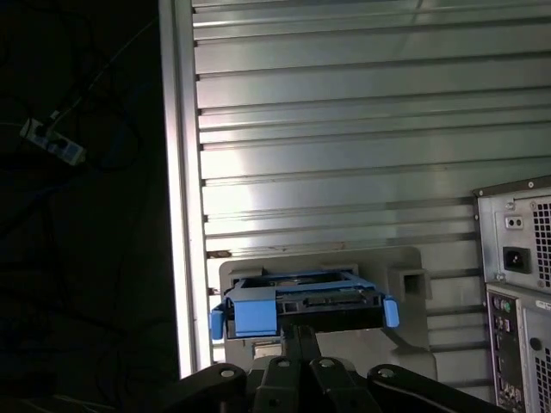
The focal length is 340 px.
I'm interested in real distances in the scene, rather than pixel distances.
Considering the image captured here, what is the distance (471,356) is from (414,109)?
280 millimetres

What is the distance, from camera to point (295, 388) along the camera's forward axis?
0.093 m

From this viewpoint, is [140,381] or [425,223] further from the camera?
[140,381]

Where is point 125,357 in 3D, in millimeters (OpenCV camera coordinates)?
(-529, 517, 1189)

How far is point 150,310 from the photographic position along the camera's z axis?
1194 mm

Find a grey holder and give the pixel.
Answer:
(405, 280)

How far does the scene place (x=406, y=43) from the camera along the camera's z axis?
384 mm

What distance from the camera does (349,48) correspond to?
0.384 m

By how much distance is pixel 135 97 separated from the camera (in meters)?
1.230

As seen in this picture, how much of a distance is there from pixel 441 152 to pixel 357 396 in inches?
13.87

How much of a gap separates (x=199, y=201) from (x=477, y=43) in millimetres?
363

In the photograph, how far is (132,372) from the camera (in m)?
1.189

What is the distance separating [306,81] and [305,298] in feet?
0.854

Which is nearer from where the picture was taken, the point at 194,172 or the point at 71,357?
the point at 194,172

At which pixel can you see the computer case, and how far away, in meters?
(516,274), 0.331 meters

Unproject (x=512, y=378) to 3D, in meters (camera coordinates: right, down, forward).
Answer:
(0.229, 0.162, 0.325)

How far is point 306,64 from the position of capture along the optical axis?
38.3cm

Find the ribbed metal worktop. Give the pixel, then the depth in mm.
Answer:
(343, 103), 381 mm

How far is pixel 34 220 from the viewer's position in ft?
3.914
